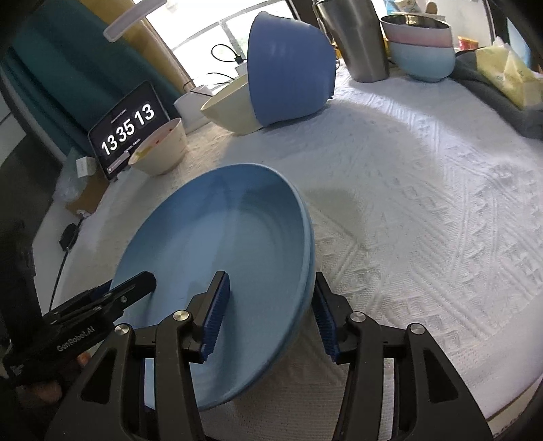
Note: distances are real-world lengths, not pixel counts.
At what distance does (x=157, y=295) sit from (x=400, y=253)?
7.50 inches

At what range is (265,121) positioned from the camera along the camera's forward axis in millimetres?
231

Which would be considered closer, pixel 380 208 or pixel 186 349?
pixel 186 349

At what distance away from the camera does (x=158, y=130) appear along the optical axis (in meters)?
0.342

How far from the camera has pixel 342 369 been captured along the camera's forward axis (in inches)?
3.51

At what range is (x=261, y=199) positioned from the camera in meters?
0.153

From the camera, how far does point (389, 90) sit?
0.217m

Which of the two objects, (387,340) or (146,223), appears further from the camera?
(146,223)

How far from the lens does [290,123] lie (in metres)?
0.251

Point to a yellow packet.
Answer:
(509, 75)

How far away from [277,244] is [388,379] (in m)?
0.107

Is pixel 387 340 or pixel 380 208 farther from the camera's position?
pixel 380 208

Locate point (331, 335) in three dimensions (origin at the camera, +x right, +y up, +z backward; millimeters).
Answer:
(25, -45, -72)

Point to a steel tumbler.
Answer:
(356, 37)

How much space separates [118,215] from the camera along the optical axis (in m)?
0.325

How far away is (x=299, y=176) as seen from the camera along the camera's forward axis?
188 mm

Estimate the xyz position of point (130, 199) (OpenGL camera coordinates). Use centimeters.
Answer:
(-26.4, 4.2, -33.6)

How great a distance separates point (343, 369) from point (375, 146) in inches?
7.19
